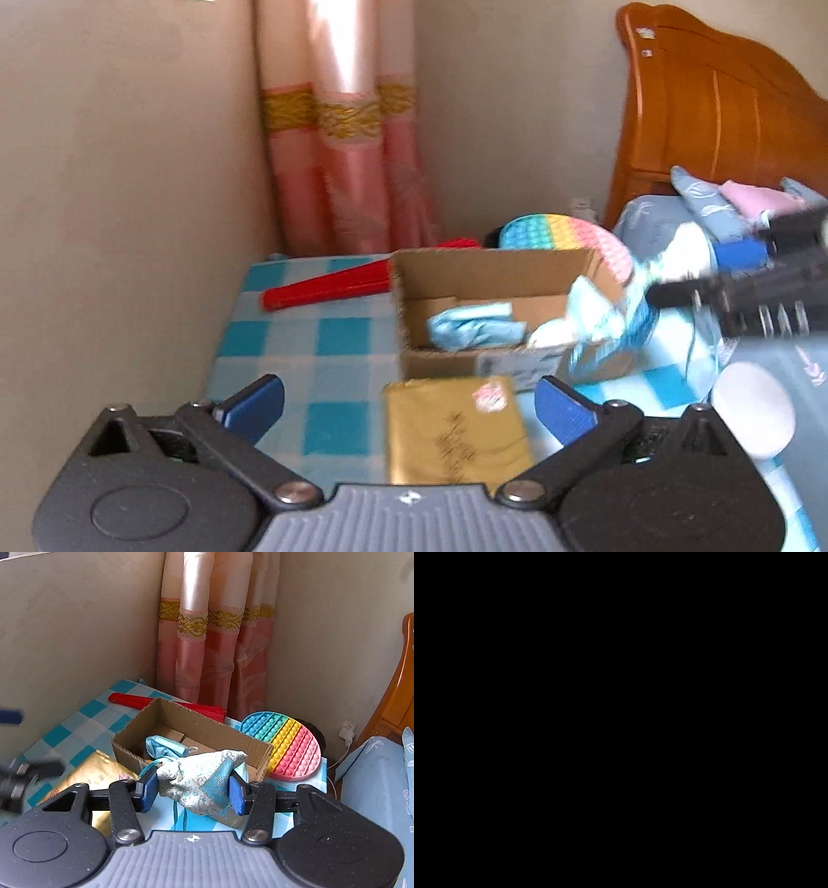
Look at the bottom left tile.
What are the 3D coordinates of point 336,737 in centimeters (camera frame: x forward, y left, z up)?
(109.7, -75.6, -9.9)

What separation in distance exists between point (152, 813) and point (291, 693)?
1.00 meters

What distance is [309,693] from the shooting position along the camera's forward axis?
1.05 m

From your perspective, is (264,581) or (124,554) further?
(264,581)

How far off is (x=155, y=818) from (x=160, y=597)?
0.59 metres

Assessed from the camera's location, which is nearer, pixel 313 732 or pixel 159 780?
pixel 159 780

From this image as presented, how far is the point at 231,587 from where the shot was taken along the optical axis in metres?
0.48

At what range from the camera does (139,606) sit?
50.4cm

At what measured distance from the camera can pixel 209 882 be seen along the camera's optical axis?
3.9cm

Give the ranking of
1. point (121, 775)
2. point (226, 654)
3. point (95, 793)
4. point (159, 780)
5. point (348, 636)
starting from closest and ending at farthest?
point (95, 793)
point (159, 780)
point (121, 775)
point (226, 654)
point (348, 636)

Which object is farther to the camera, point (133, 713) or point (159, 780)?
point (133, 713)

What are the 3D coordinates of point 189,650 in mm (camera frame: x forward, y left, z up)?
(526, 42, 174)

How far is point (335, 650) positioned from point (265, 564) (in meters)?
0.55

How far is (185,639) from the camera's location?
50.7cm

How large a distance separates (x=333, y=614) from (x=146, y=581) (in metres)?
0.82

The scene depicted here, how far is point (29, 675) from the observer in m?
0.29

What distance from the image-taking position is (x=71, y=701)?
16.60 inches

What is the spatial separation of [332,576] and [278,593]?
28.9 centimetres

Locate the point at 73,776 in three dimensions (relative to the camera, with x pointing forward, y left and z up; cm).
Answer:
(25.2, 18.6, -7.9)

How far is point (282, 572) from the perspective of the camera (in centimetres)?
78.7

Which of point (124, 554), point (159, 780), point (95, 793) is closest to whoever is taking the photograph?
point (95, 793)

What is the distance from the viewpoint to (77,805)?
2.63 inches

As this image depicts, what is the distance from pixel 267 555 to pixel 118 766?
2.502 ft
